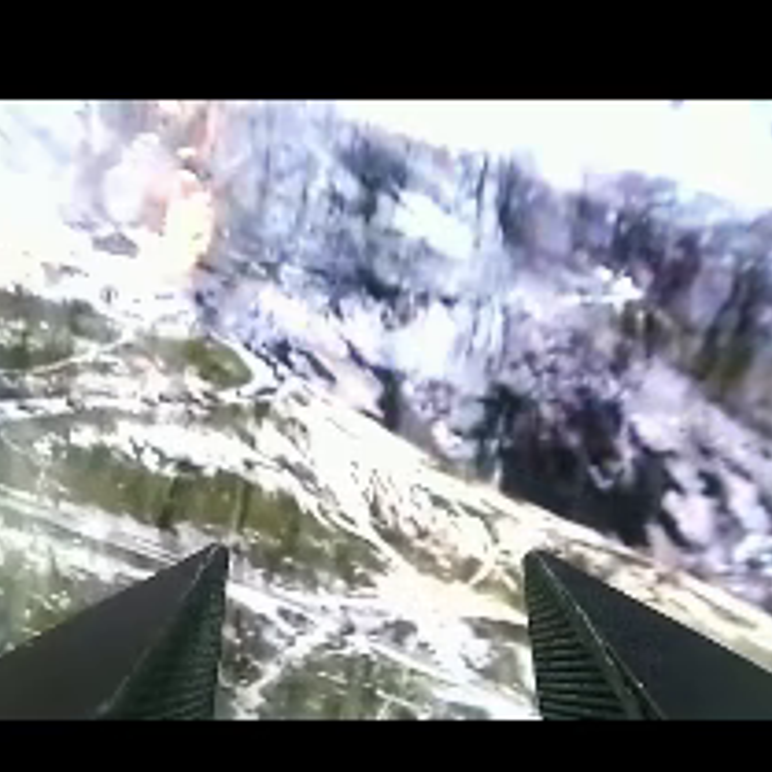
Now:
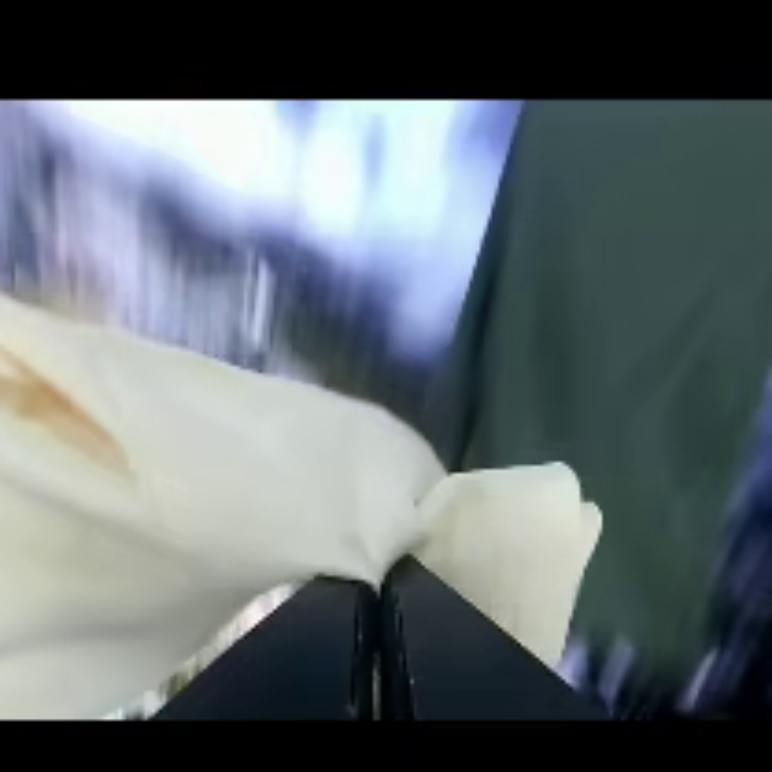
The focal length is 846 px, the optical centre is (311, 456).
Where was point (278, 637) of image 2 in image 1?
on the gripper
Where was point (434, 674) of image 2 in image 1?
on the gripper
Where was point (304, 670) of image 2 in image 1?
on the gripper
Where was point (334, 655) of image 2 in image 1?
on the gripper
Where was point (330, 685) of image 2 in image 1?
on the gripper
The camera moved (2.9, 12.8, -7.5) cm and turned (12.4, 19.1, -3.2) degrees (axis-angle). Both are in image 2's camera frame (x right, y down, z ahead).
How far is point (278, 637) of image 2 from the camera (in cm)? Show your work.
Match in image 1: it moves with the camera, so can't triangulate
Estimated depth ~ 12.6 cm
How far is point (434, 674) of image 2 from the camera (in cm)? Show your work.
Match in image 1: it moves with the camera, so can't triangulate
Estimated depth ~ 11.7 cm
